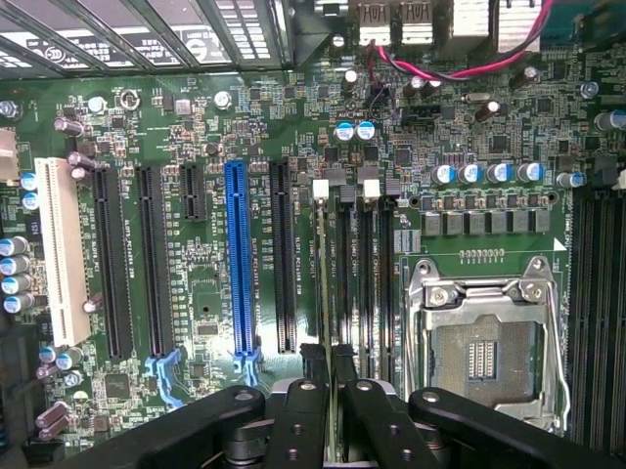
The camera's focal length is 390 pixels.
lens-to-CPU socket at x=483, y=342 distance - 189 millimeters
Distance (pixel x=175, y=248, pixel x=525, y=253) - 171 millimeters
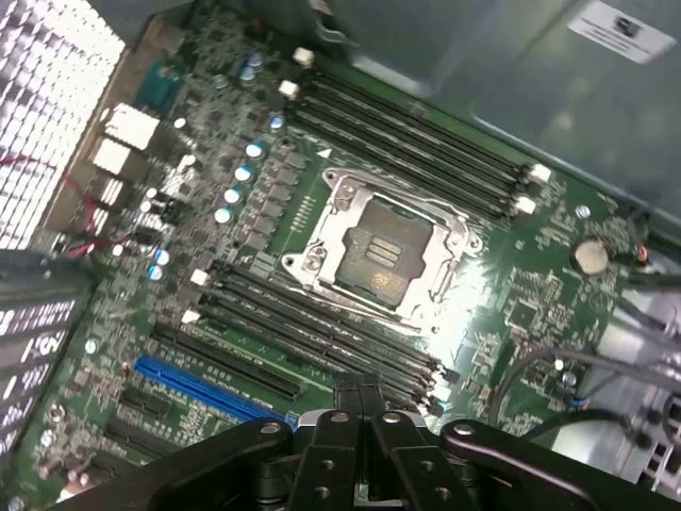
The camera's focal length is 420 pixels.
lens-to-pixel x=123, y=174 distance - 221 millimeters
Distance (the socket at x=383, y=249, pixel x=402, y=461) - 169 millimeters
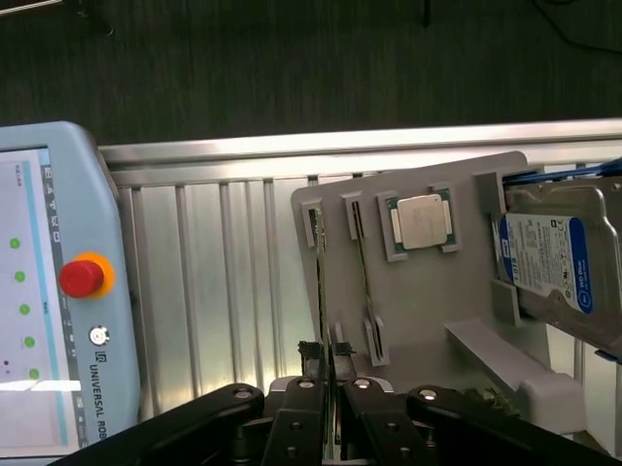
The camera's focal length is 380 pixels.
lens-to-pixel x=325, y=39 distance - 1147 millimeters
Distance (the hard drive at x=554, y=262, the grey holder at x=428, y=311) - 117 millimeters
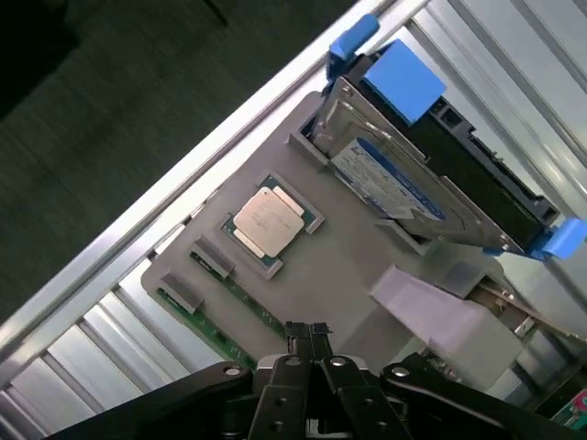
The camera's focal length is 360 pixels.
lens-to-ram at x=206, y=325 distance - 273 millimeters
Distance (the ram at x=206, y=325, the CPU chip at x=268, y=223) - 91 millimeters
